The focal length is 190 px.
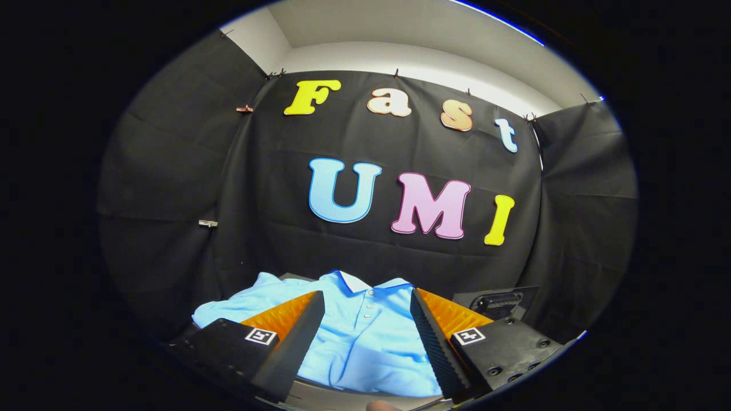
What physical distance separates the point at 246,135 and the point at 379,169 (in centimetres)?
79.2

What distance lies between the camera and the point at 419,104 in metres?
0.859

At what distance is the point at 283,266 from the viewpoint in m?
0.819

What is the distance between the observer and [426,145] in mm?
858

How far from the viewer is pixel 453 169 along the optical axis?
86.3cm

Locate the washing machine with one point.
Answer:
[497, 303]

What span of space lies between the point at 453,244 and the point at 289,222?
2.626 ft

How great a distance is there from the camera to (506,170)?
0.882m

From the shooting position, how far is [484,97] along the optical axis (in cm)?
89.3

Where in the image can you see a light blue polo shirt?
(365, 337)

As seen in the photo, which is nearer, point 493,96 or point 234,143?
point 234,143

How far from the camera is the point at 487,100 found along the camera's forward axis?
89.4 cm

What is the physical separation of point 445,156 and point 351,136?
0.483 meters

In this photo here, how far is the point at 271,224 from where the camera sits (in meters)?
0.817

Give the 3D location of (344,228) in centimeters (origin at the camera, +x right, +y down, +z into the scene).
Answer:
(-11.8, 8.0, 83.4)

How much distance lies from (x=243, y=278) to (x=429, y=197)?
1.101 metres

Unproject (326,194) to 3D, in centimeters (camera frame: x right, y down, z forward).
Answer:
(-19.9, -9.4, 83.0)
